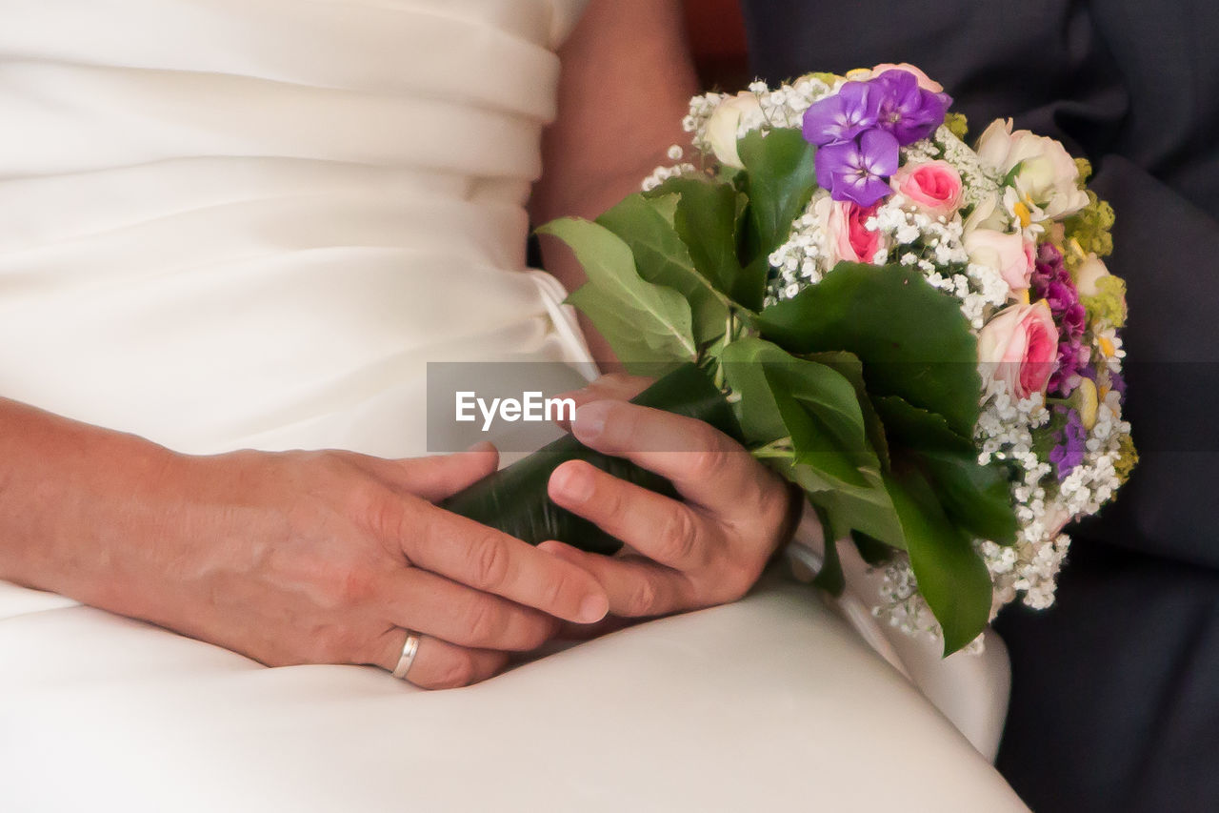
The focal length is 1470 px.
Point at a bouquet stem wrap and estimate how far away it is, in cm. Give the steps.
Position in the image: (530, 474)
Opposite edges: (482, 522), (723, 396)
Size in pixels = sqrt((723 - 482)^2 + (522 - 396)^2) = 272 px
True size ≈ 10.8 cm
Distance = focal length * true size / size in pixels = 1470 * 10.8 / 272 = 58.4 cm
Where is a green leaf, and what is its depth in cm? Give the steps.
Position in the image: (888, 335)
Opposite edges: (797, 294), (980, 382)
Size in pixels = sqrt((980 - 797)^2 + (382 - 294)^2) = 203 px
True size ≈ 7.2 cm
Distance = focal length * true size / size in pixels = 1470 * 7.2 / 203 = 52.1 cm
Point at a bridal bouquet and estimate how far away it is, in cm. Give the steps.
Position in the image: (869, 334)
Opposite edges: (629, 196), (1122, 479)
Size in pixels = sqrt((1122 - 629)^2 + (479 - 196)^2) = 568 px
True size ≈ 21.3 cm
Distance = focal length * true size / size in pixels = 1470 * 21.3 / 568 = 55.1 cm
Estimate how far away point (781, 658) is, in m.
0.56
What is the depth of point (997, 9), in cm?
70.1
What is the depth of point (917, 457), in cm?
56.2
